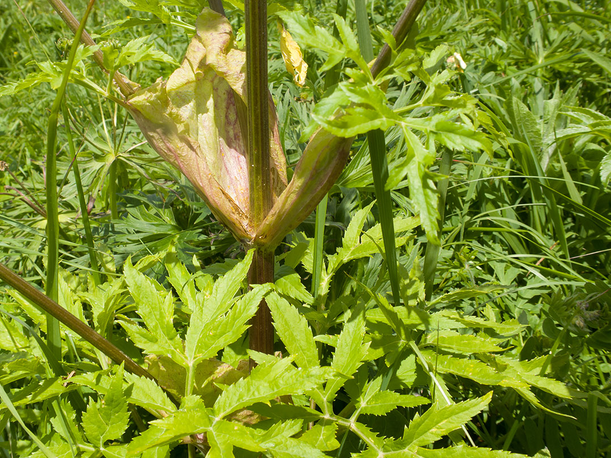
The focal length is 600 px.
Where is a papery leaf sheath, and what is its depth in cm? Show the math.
Position in the image: (208, 124)
Edge pixels: (201, 13), (242, 240)
Span in pixels = √((242 - 201)² + (240 - 13)²) = 231 px
Actual span ≈ 14.7 cm
Depth = focal length · actual span / span in pixels = 600 · 14.7 / 231 = 38.2 cm
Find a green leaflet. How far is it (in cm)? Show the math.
Position in the image: (268, 386)
Edge pixels: (213, 405), (327, 370)
Span in pixels = √((327 - 213)² + (405 - 370)²) = 119 px
Actual span ≈ 6.3 cm
Depth = focal length · actual span / span in pixels = 600 · 6.3 / 119 = 31.8 cm
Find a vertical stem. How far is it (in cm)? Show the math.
Position in the image: (81, 200)
Edge pixels: (63, 105), (97, 284)
Span in pixels = √((97 - 63)² + (284 - 105)²) = 182 px
Actual span ≈ 12.8 cm
Depth = focal length · actual span / span in pixels = 600 · 12.8 / 182 = 42.2 cm
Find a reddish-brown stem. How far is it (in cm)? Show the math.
Position in the image: (263, 312)
Edge pixels: (262, 249), (262, 352)
Span in pixels = 352 - 249 = 103 px
Actual span ≈ 6.6 cm
Depth = focal length · actual span / span in pixels = 600 · 6.6 / 103 = 38.4 cm
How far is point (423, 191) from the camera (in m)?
0.28
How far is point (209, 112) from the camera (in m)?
0.39
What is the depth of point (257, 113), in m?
0.35
